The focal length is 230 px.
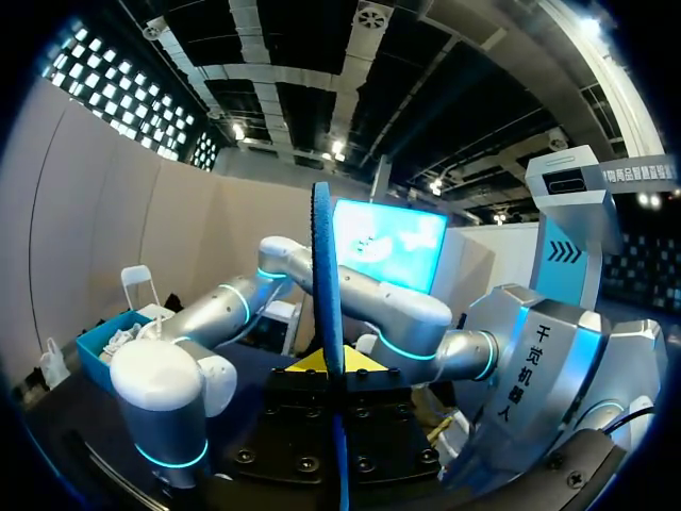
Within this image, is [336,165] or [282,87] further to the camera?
[336,165]

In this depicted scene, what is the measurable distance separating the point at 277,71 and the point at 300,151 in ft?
12.584

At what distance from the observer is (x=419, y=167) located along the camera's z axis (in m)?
6.932

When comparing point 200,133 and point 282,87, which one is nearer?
point 282,87

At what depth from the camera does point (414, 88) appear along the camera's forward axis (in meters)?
3.974

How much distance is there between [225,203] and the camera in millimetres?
2416

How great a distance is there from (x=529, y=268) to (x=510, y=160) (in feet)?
17.975

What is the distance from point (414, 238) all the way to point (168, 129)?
23.673 ft

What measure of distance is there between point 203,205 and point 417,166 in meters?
6.844

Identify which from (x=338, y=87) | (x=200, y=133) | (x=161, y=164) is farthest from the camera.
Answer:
(x=200, y=133)

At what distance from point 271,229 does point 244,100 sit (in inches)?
229.84

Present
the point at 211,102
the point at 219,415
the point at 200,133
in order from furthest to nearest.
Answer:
the point at 200,133 → the point at 211,102 → the point at 219,415

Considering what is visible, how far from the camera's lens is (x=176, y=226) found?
2.122 meters

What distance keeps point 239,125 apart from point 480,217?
398.59 inches

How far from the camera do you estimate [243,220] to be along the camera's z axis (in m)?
2.424

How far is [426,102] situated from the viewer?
4.277 metres

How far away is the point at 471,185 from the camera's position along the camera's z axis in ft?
23.368

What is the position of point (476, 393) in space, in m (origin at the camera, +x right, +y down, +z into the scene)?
(0.343, 0.331, 0.411)

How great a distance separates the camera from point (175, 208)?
205.9cm

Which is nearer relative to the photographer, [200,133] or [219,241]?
[219,241]

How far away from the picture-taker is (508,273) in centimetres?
227.2

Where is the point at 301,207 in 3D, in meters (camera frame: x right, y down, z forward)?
(-0.404, -0.585, 2.393)

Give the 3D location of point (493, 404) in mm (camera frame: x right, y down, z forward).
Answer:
(332, 308, 323)
